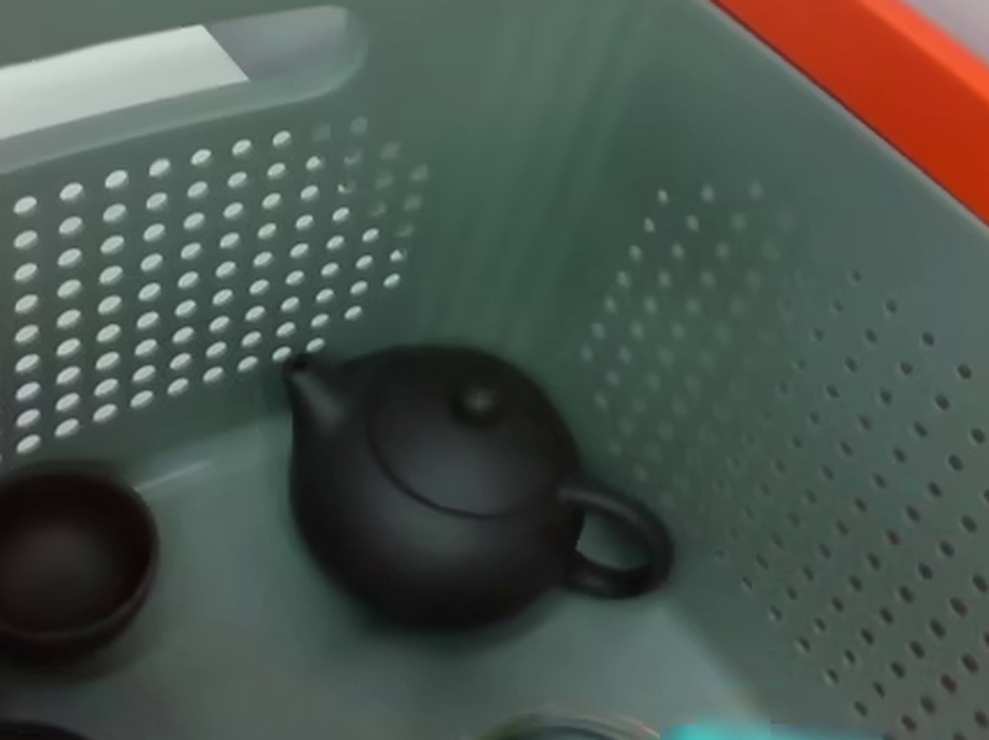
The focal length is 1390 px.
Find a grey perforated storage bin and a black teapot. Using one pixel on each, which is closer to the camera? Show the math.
Grey perforated storage bin: at (928, 483), depth ≈ 31.7 cm
Black teapot: at (442, 495), depth ≈ 35.6 cm
Comparison: 31.7 < 35.6
Closer: grey perforated storage bin
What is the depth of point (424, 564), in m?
0.355
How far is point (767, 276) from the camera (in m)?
0.334
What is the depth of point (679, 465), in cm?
38.2
